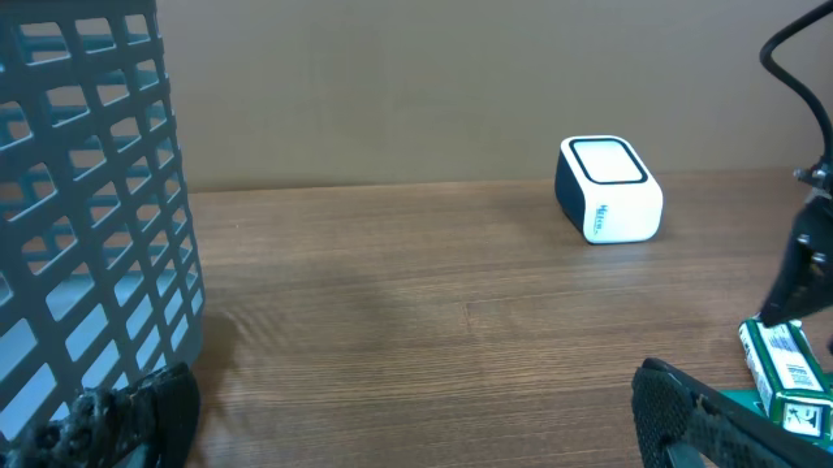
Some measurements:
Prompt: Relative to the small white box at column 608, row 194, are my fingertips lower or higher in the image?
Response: Lower.

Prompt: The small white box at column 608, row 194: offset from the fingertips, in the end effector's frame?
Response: Right by 20.1 cm, down by 8.6 cm and forward by 35.1 cm.

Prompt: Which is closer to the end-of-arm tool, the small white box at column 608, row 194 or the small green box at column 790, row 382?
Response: The small green box.

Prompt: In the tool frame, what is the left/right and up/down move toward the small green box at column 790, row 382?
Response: Right by 23.0 cm and down by 12.4 cm.

